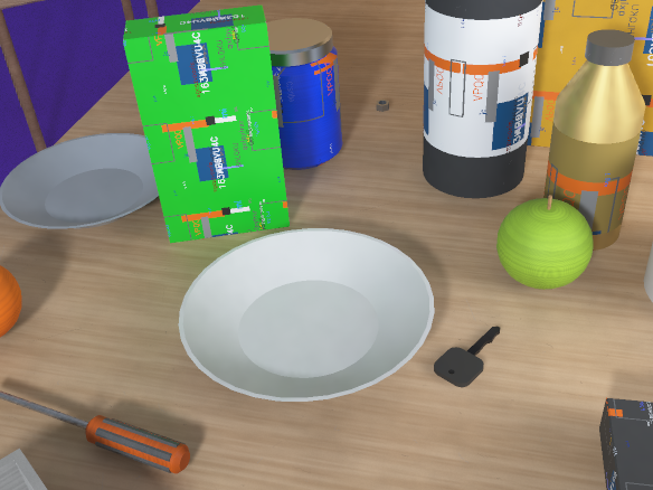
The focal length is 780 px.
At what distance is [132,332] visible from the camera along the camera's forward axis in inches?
21.58

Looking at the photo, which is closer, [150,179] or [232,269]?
[232,269]

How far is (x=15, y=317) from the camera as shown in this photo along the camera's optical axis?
0.54 meters

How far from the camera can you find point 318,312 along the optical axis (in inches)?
21.52

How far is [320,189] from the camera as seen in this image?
678 mm

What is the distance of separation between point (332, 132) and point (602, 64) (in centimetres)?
25.3

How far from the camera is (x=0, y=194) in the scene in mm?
664

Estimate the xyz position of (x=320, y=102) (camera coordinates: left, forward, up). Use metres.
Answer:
(0.005, 0.667, 0.123)

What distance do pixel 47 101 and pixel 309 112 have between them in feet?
6.60

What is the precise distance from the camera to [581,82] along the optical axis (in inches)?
20.79

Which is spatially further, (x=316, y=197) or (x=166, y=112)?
(x=316, y=197)

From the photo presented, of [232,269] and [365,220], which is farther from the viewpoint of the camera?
[365,220]

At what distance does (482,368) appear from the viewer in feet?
1.63

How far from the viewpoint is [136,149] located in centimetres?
72.5

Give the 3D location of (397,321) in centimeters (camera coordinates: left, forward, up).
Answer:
(-4.8, 52.5, -5.2)

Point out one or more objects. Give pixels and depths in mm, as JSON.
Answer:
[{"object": "screwdriver", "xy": [117, 436], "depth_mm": 453}, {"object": "bottle", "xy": [597, 135], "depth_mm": 529}, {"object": "box", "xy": [209, 120], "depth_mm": 569}, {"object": "plate", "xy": [81, 182], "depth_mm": 705}]

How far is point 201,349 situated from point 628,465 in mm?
262

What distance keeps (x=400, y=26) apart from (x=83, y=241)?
50.7cm
